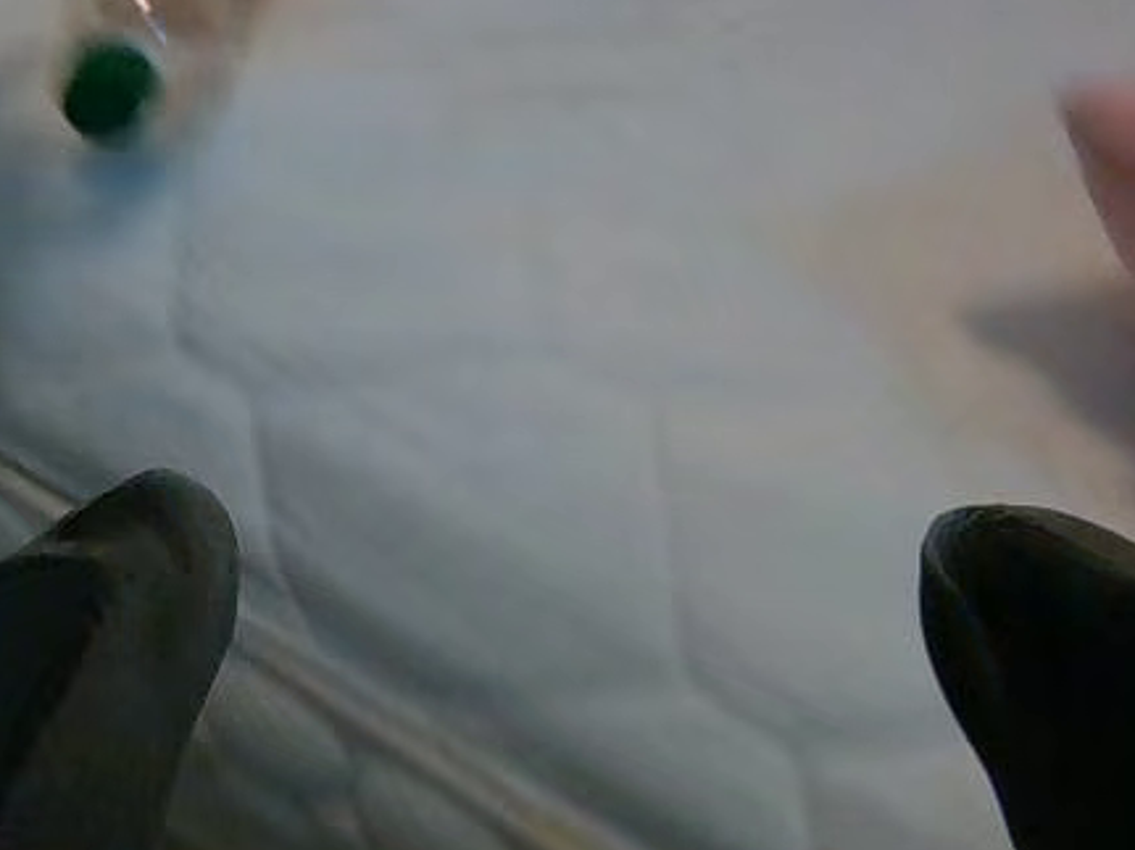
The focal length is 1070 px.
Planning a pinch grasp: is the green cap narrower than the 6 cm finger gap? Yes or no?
yes
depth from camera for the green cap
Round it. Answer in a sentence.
Its depth is about 37 cm.
